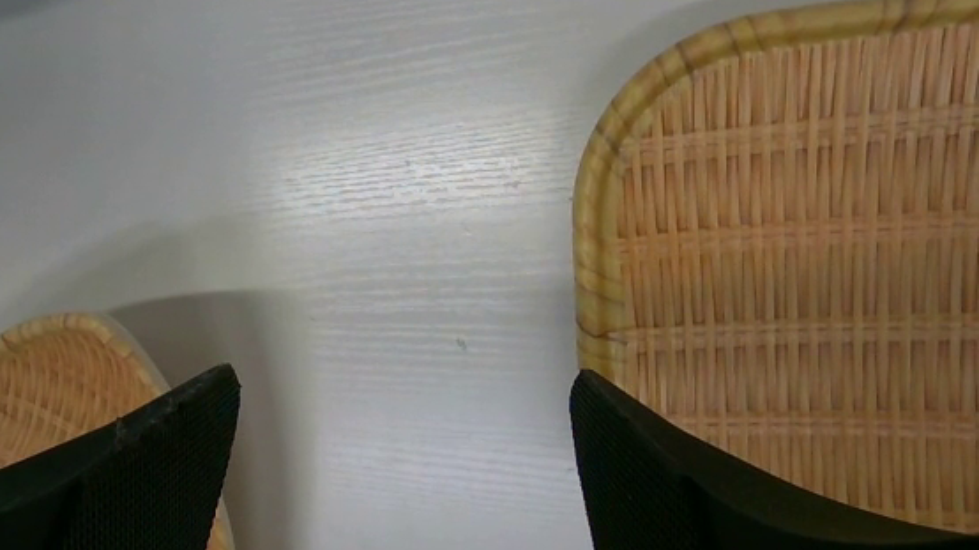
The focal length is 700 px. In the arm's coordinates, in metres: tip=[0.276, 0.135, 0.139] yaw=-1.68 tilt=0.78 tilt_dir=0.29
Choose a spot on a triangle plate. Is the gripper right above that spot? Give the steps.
Triangle plate: at (25, 386)
Going straight down, the gripper lands at: (536, 294)
Offset right in the image ~ -0.247 m
Offset up in the image ~ -0.057 m
Image right, in the arm's axes = (cos(yaw), sin(yaw)) = (cos(-1.68), sin(-1.68)) = (-0.109, -0.994)
Image up, in the arm's axes = (-sin(yaw), cos(yaw)) = (0.994, -0.109)
Move = offset right * image right + offset up * image up = -0.247 * (-0.109, -0.994) + (-0.057) * (0.994, -0.109) = (-0.030, 0.252) m
New position = tip + move = (0.276, 0.135) + (-0.030, 0.252) = (0.246, 0.387) m
Length of the move = sqrt((-0.030)**2 + 0.252**2) = 0.254 m
Lined up (within 0.02 m)? 0.254 >= 0.02, so no
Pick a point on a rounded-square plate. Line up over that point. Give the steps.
Rounded-square plate: at (803, 229)
Going straight down, the gripper lands at: (536, 294)
Offset right in the image ~ 0.088 m
Offset up in the image ~ 0.028 m
Image right, in the arm's axes = (cos(yaw), sin(yaw)) = (cos(-1.68), sin(-1.68)) = (-0.109, -0.994)
Image up, in the arm's axes = (-sin(yaw), cos(yaw)) = (0.994, -0.109)
Move = offset right * image right + offset up * image up = 0.088 * (-0.109, -0.994) + 0.028 * (0.994, -0.109) = (0.018, -0.091) m
New position = tip + move = (0.276, 0.135) + (0.018, -0.091) = (0.294, 0.044) m
Length of the move = sqrt(0.018**2 + (-0.091)**2) = 0.093 m
Lined up already (within 0.02 m)? 0.093 >= 0.02, so no
